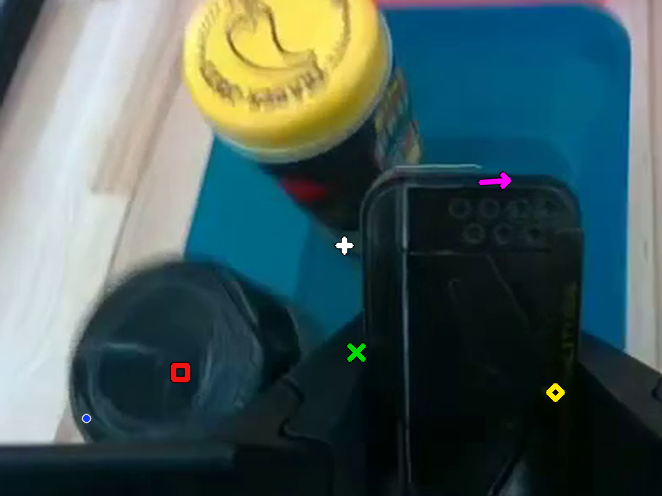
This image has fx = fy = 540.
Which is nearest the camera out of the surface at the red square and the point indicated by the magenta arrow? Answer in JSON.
{"answer": "point indicated by the magenta arrow"}

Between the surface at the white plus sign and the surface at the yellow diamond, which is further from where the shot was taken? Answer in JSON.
{"answer": "surface at the white plus sign"}

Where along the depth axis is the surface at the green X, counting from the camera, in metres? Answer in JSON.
{"answer_m": 0.085}

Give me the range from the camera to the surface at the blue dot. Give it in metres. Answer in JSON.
{"answer_m": 0.115}

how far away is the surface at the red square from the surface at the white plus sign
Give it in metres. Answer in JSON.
{"answer_m": 0.101}

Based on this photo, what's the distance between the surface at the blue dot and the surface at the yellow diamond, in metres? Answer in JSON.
{"answer_m": 0.090}

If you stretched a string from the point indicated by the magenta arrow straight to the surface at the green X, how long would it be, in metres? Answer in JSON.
{"answer_m": 0.035}

